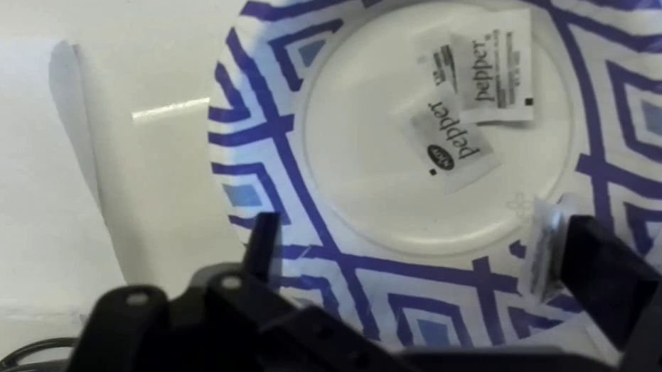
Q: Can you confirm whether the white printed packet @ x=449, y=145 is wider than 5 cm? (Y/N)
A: N
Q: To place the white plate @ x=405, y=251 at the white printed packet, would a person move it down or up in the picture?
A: up
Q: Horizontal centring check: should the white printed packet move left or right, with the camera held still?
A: left
